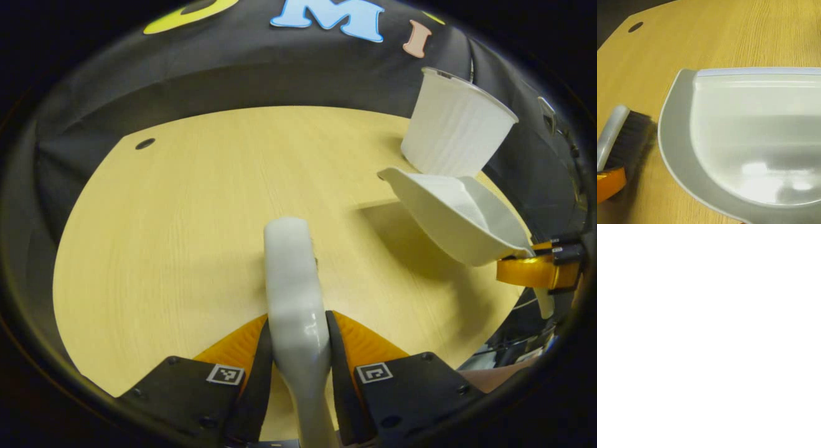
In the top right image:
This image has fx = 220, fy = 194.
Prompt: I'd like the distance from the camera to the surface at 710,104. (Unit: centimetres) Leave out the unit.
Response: 18.5

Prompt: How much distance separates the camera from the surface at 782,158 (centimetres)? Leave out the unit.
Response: 14.8

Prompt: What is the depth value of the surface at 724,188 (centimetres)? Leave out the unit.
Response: 15.2

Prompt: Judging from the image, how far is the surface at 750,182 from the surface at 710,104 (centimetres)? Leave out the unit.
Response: 8.1

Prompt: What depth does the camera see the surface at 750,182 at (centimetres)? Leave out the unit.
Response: 14.9

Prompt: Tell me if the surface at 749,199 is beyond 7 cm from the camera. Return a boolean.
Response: True

